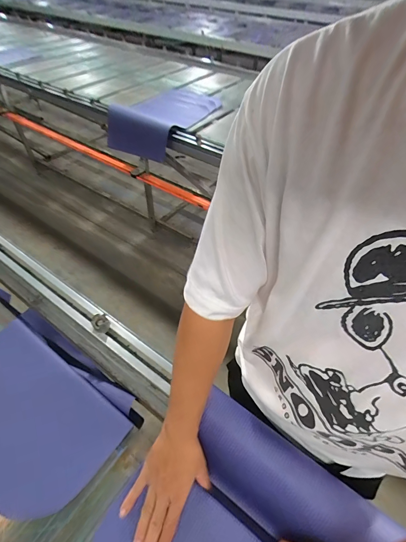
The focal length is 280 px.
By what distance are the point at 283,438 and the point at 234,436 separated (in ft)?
0.286

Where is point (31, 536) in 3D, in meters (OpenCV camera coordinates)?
(-0.263, 0.408, 0.433)

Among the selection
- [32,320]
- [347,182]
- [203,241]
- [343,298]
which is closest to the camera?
[347,182]

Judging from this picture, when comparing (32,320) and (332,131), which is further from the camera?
(32,320)

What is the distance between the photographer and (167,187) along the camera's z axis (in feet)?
5.182

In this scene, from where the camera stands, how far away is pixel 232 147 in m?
0.275

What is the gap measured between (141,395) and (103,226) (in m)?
1.771

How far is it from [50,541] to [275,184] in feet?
1.975

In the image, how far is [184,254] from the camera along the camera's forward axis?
1.801 metres

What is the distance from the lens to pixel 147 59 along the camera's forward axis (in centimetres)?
220.7

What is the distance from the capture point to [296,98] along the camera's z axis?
0.220 m

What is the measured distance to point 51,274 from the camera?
754 millimetres

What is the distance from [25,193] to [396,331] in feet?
8.806

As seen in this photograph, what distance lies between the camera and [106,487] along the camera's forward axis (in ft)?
1.557

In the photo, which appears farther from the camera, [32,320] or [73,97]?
[73,97]

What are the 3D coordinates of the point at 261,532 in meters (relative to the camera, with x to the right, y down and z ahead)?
(0.094, 0.419, 0.451)

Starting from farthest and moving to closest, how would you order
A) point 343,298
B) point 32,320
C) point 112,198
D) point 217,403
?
1. point 112,198
2. point 32,320
3. point 217,403
4. point 343,298

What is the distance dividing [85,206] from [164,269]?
0.921 meters

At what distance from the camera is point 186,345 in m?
0.420

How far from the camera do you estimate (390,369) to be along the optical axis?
0.835 feet

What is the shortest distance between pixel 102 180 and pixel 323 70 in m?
2.592

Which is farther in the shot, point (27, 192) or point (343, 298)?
point (27, 192)

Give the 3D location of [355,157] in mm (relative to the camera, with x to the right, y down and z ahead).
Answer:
(110, -82, 202)
